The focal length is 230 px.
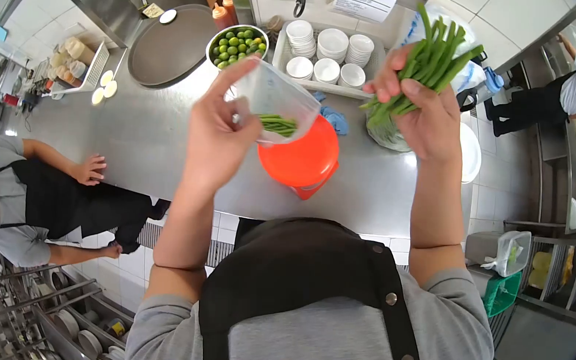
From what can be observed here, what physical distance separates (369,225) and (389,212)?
0.246 feet

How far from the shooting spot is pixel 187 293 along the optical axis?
25.9 cm

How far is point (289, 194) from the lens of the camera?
655 mm

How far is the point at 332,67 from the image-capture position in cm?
57.5

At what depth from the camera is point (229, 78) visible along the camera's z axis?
214 millimetres

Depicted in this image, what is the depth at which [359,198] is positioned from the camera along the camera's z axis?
0.666 meters

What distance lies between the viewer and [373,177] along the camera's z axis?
0.648 metres

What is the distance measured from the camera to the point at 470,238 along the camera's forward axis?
149.4cm

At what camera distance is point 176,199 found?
0.244 m

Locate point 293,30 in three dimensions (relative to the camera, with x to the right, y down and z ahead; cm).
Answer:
(1.9, -43.6, 55.4)

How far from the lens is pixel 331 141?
1.542 ft

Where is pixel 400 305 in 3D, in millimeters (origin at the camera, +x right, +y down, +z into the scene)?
(122, 137, 196)

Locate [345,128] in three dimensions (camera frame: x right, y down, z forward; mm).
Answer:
(160, -142, 606)
